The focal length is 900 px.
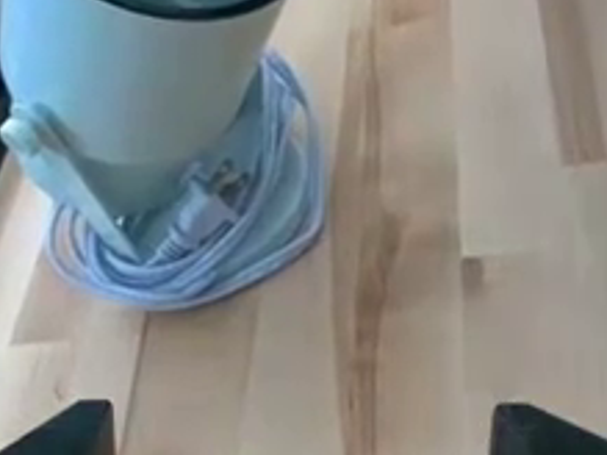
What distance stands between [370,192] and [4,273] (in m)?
0.20

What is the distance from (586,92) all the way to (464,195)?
76mm

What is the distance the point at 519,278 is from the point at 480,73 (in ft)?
0.43

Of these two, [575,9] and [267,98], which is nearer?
[267,98]

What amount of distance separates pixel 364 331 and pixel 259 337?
4.7cm

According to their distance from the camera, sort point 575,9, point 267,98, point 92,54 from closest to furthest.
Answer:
point 92,54, point 267,98, point 575,9

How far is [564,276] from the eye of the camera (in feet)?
1.18

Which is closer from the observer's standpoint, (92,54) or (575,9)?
(92,54)

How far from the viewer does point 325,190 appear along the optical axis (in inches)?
17.09

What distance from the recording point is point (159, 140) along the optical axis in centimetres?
35.6

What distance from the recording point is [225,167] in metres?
0.40

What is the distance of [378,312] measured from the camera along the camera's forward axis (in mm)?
377

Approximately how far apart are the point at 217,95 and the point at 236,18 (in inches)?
1.90

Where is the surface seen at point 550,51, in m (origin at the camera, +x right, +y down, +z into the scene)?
(0.117, -0.084, 0.450)

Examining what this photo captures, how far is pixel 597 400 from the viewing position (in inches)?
12.66

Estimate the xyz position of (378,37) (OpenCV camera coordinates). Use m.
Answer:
(0.039, -0.103, 0.503)

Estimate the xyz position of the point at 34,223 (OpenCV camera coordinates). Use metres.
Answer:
(-0.149, -0.002, 0.486)

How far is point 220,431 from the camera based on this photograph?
36.1 centimetres

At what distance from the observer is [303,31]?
53.0 cm

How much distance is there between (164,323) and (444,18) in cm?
22.5

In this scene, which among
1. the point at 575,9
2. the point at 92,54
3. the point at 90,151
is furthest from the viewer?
the point at 575,9

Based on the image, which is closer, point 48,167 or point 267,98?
point 48,167

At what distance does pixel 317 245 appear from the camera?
413 mm
